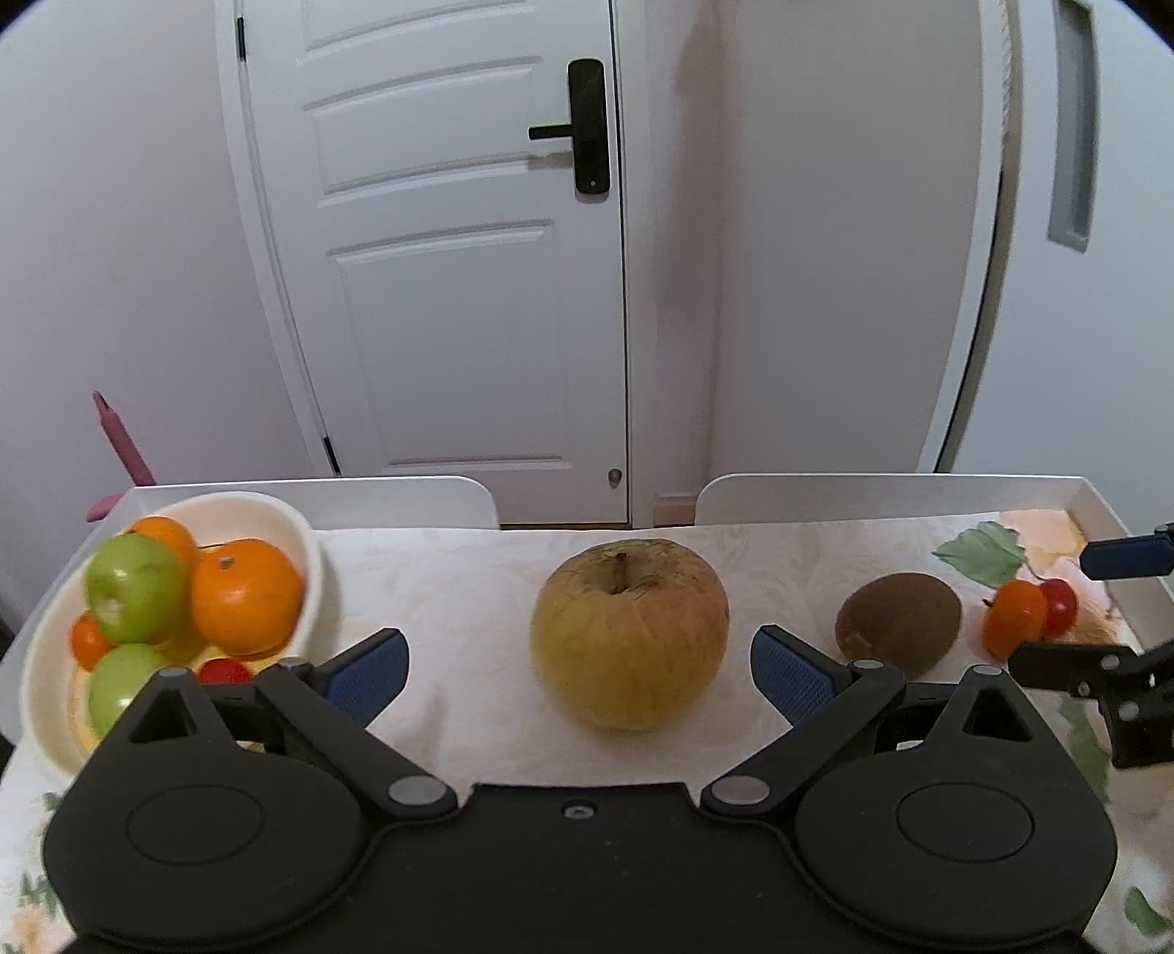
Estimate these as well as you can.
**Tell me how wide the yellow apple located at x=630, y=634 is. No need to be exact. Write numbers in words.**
Seven centimetres.

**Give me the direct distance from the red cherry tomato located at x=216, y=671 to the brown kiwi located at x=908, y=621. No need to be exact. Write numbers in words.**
Twenty-nine centimetres.

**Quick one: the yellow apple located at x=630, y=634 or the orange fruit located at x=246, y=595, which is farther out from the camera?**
The orange fruit.

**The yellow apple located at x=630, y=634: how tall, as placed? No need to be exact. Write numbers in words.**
Six centimetres.

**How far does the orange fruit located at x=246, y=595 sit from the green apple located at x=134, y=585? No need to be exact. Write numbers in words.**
Six centimetres.

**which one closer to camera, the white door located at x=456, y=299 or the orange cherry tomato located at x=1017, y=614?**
The orange cherry tomato.

